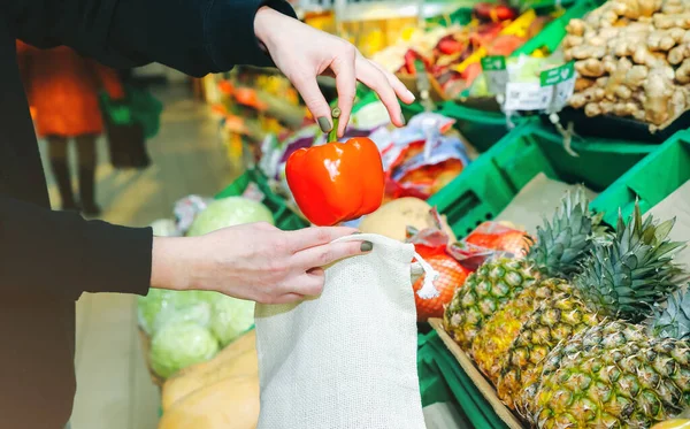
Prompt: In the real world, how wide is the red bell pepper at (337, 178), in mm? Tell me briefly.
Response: I'd put it at 96 millimetres.

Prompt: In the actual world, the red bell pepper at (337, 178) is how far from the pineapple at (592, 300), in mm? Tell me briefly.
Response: 287 millimetres

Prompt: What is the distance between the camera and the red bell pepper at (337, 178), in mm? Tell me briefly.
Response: 925 millimetres.

